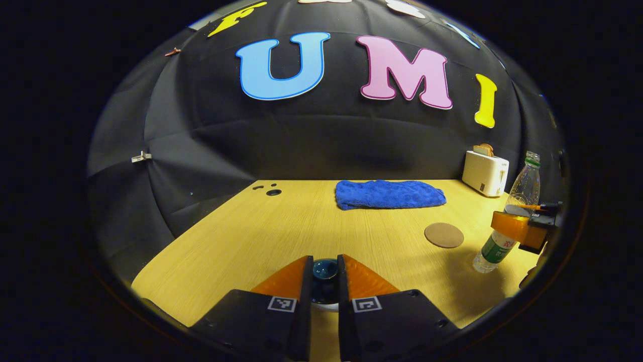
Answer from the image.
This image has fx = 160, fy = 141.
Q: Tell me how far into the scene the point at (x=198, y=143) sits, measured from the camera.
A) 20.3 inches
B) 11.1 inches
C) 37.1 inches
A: A) 20.3 inches
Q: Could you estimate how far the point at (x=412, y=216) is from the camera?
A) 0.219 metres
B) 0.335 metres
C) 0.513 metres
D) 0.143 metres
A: B) 0.335 metres
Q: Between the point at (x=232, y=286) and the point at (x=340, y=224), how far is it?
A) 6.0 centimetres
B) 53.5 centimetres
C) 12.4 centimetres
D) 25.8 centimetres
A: D) 25.8 centimetres
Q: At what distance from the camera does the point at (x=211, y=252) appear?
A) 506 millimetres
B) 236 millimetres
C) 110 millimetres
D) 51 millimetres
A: B) 236 millimetres
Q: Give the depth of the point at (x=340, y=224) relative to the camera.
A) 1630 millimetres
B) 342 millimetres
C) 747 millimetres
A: B) 342 millimetres
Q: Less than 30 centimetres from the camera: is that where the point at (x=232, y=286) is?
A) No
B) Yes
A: B) Yes
